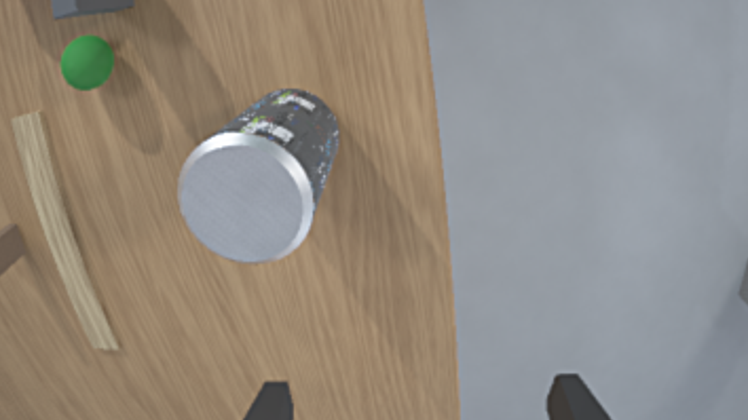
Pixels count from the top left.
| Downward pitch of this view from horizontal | 66 deg |
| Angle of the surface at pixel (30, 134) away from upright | 89 deg |
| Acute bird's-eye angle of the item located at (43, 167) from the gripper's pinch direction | 87 deg |
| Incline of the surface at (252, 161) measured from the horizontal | 0 deg |
